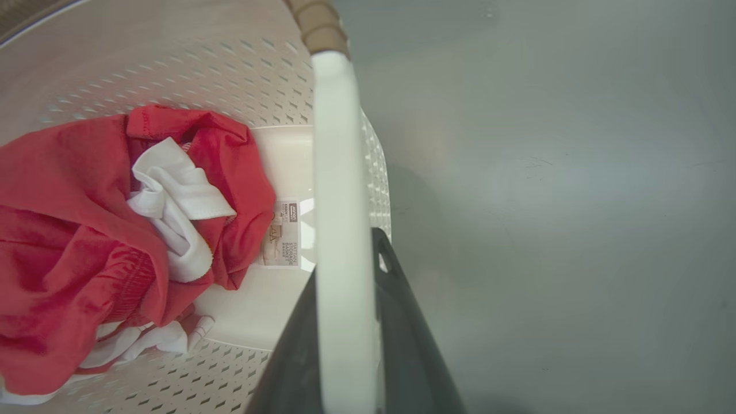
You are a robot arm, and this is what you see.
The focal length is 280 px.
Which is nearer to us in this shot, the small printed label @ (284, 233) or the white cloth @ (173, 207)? That's the white cloth.
